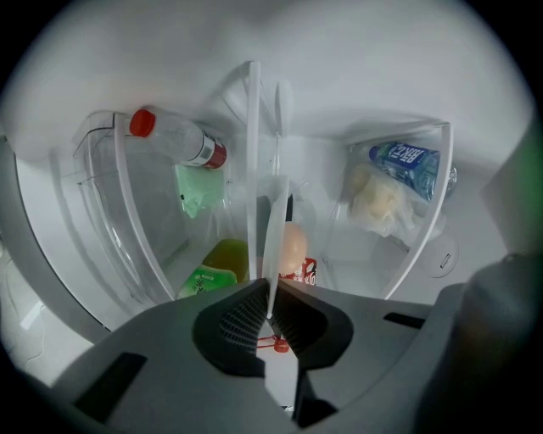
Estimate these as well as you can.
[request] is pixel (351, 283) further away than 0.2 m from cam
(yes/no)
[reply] Yes.
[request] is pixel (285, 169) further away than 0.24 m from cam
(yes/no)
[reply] Yes.
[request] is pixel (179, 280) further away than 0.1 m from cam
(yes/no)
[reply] Yes.
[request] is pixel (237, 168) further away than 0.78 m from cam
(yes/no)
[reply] No.
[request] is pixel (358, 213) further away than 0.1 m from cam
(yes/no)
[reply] Yes.
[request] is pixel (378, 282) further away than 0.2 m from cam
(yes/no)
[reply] Yes.
